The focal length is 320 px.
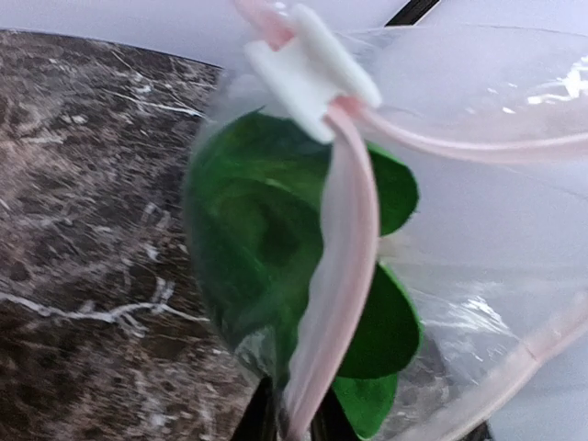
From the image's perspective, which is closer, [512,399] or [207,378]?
[207,378]

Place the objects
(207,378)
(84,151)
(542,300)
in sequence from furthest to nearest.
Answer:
1. (542,300)
2. (84,151)
3. (207,378)

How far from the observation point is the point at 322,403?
0.239 feet

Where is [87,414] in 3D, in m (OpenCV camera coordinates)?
(-0.133, 0.130, 0.154)

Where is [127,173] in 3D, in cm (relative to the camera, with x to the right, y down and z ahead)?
(-15.3, -4.6, 27.5)

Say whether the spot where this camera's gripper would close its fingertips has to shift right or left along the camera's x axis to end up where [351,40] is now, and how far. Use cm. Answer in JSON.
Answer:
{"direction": "right", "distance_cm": 12.3}

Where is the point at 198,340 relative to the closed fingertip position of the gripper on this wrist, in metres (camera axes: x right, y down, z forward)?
(-0.073, 0.042, 0.145)

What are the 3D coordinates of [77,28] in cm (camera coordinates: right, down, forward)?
(-30.2, -27.8, 32.7)

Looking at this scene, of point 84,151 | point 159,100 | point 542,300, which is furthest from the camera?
point 542,300

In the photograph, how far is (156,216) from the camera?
10.76 inches

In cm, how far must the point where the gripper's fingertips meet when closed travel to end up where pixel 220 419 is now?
16.3

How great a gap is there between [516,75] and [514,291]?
0.361 m

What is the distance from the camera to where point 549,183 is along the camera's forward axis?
37.9 cm

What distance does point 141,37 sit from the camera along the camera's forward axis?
39.4cm

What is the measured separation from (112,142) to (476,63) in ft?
1.860

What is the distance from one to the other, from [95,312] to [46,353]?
0.050 meters

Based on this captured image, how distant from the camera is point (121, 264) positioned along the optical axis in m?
0.230

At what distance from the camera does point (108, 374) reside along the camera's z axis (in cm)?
17.9

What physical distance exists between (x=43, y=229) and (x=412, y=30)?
67.0 cm

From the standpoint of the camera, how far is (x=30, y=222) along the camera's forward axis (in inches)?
7.58

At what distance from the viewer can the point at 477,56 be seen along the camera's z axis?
0.436 metres

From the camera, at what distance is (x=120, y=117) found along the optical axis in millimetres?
302

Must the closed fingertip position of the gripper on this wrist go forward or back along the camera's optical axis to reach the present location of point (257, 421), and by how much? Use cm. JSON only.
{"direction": "back", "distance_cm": 2.7}

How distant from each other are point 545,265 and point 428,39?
46.1 cm

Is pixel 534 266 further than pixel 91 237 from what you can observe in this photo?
Yes

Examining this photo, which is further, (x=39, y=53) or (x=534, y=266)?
(x=534, y=266)

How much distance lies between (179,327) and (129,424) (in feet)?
0.290
